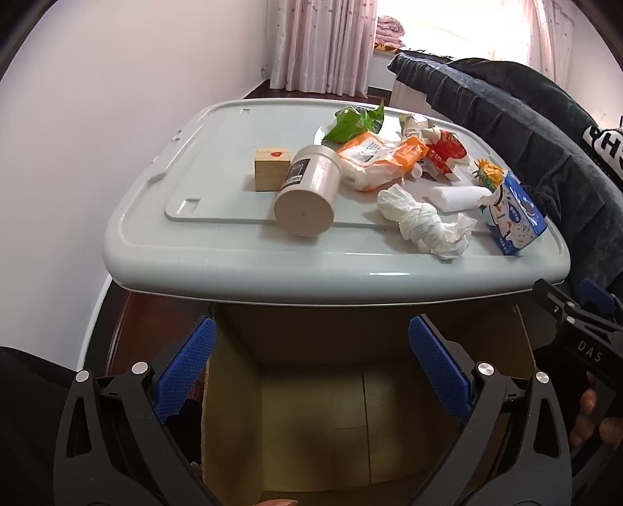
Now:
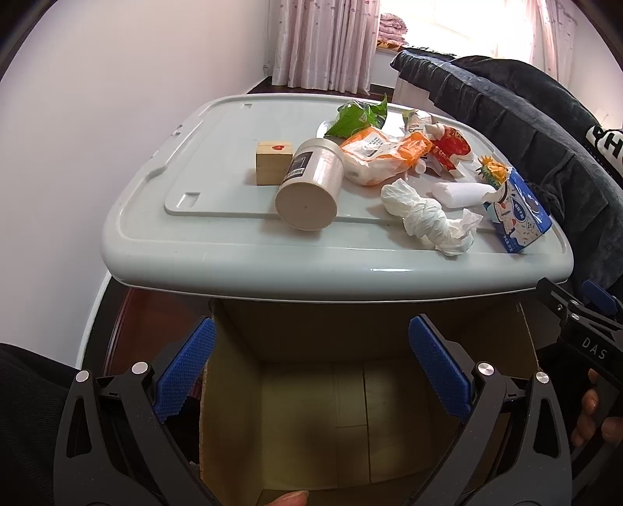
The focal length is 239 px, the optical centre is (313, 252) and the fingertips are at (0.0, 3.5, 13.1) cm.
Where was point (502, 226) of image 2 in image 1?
[498, 229]
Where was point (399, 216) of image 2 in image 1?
[395, 221]
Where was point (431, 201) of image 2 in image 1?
[426, 205]
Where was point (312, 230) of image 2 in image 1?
[310, 235]
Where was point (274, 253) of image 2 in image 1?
[274, 258]
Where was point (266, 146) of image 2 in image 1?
[264, 153]
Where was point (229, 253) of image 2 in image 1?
[230, 258]
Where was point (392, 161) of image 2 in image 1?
[388, 167]
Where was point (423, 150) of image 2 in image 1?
[419, 155]
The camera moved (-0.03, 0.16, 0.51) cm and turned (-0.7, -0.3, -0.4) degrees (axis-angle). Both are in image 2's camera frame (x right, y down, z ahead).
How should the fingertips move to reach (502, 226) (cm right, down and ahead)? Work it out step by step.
Same point in image 1: (498, 229)
Lens distortion: too large to triangulate
Depth ≈ 20.4 cm
Right of the camera ≈ 21.1 cm
Down from the camera ≈ -2.9 cm
Offset = (right, down, depth) - fingertips = (21.1, -2.9, 20.4) - (0.0, 3.5, 13.1) = (21.1, -6.4, 7.3) cm
Is that point where the fingertips would close? no
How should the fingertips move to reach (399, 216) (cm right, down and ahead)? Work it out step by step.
Same point in image 1: (395, 221)
Lens distortion: small
With the camera's turn undone = (395, 221) rotated by (0.7, 0.3, 0.4) degrees = (397, 219)
Parallax in y = 219 - 216 = 3 px, too small to triangulate
Depth ≈ 19.8 cm
Right of the camera ≈ 7.5 cm
Down from the camera ≈ -3.2 cm
Offset = (right, down, depth) - fingertips = (7.5, -3.2, 19.8) - (0.0, 3.5, 13.1) = (7.5, -6.7, 6.7) cm
Is that point where the fingertips would close? no
